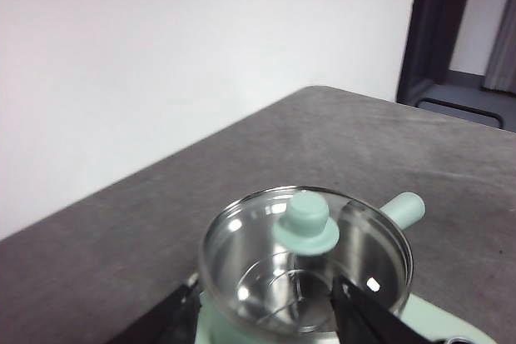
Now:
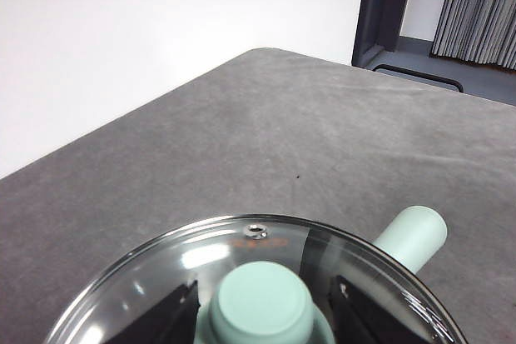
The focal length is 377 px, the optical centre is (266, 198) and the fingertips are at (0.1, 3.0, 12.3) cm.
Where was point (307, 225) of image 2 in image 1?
[333, 193]
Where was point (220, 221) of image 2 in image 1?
[288, 189]
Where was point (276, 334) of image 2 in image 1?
[314, 213]
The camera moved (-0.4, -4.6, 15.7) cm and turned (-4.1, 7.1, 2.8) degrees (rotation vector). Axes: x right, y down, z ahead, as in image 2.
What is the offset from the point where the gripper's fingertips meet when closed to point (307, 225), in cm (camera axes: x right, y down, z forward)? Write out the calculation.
In image 1: (333, 193)
Lens distortion: small
Corrected for the turn = (333, 193) rotated by (4.1, -7.1, -2.8) degrees = (285, 164)
Shift in y = 164 - 225 = -61 px
Pixels from centre = 164 - 198 = -34 px
Depth = (focal length * move down - pixels from centre * move ahead) / shift = (377 * (-4.6) - (-34) * 15.7) / (-61) = (-1734.2 - (-533.8)) / (-61) = -1200.4 / (-61) = 19.7 cm
Right of the camera = (x - centre x) * depth / focal length = (307 - 266) * 19.7 / 377 = 2.1 cm
Down from the camera = (y - centre y) * depth / focal length = (225 - 198) * 19.7 / 377 = 1.4 cm
From the fingertips = (right, down, depth) - fingertips = (2.1, 1.4, 19.7) - (0.1, 3.0, 12.3) = (2.0, -1.6, 7.4) cm
Between the fingers? no
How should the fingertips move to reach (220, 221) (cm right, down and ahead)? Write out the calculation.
In image 1: (288, 189)
Lens distortion: small
Corrected for the turn = (288, 189) rotated by (4.1, -7.1, -2.8) degrees = (240, 162)
Shift in y = 162 - 221 = -59 px
Pixels from centre = 162 - 198 = -36 px
Depth = (focal length * move down - pixels from centre * move ahead) / shift = (377 * (-4.6) - (-36) * 15.7) / (-59) = (-1734.2 - (-565.2)) / (-59) = -1169 / (-59) = 19.8 cm
Right of the camera = (x - centre x) * depth / focal length = (220 - 266) * 19.8 / 377 = -2.4 cm
Down from the camera = (y - centre y) * depth / focal length = (221 - 198) * 19.8 / 377 = 1.2 cm
From the fingertips = (right, down, depth) - fingertips = (-2.4, 1.2, 19.8) - (0.1, 3.0, 12.3) = (-2.5, -1.8, 7.5) cm
Between the fingers? no
